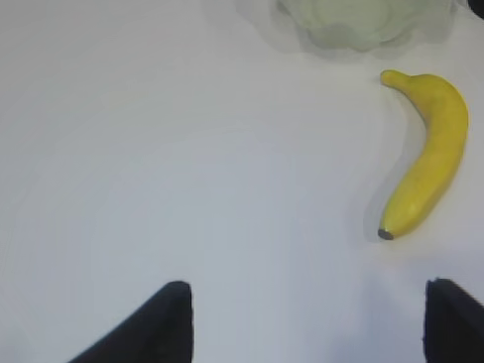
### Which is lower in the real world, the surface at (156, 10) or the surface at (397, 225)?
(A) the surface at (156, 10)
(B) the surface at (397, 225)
A

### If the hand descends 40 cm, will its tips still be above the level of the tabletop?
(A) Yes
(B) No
B

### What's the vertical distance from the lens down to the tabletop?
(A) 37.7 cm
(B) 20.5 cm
A

